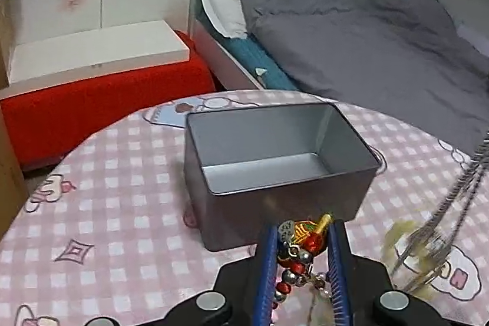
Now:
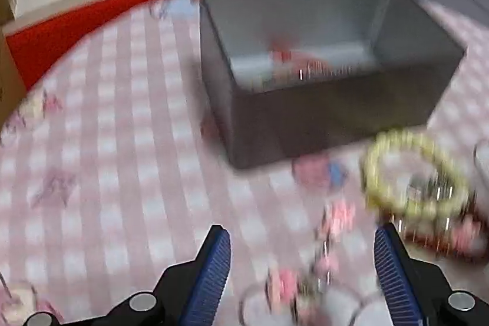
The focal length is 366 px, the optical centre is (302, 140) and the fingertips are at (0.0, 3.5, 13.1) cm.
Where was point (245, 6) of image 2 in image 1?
[218, 125]
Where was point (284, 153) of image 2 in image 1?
[243, 238]
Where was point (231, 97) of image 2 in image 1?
[206, 195]
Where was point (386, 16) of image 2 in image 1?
[326, 133]
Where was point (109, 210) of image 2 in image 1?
[116, 270]
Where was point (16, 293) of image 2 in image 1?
[43, 323]
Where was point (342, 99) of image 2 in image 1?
[288, 200]
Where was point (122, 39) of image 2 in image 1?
[121, 139]
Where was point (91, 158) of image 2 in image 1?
[101, 231]
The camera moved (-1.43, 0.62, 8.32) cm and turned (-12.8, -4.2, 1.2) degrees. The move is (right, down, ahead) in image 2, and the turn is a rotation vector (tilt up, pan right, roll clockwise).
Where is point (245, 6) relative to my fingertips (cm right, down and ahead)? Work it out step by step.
Match in image 1: (218, 125)
Lens distortion: too large to triangulate
Estimated depth ≈ 22.0 cm
Right of the camera ≈ -3.6 cm
Down from the camera ≈ -8.6 cm
From the fingertips = (right, down, depth) − fingertips = (-3.6, -8.6, 22.0) − (0.0, 3.5, 13.1) = (-3.6, -12.1, 8.9) cm
Is that point where the fingertips would close? no
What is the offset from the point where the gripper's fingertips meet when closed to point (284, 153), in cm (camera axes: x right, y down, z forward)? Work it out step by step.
Match in image 1: (243, 238)
Lens distortion: too large to triangulate
Estimated depth ≈ 20.2 cm
Right of the camera = (x − centre x) × depth / focal length = (284 − 302) × 20.2 / 366 = -1.0 cm
Down from the camera = (y − centre y) × depth / focal length = (153 − 140) × 20.2 / 366 = 0.7 cm
From the fingertips = (right, down, depth) − fingertips = (-1.0, 0.7, 20.2) − (0.0, 3.5, 13.1) = (-1.0, -2.8, 7.1) cm
Is that point where the fingertips would close? no
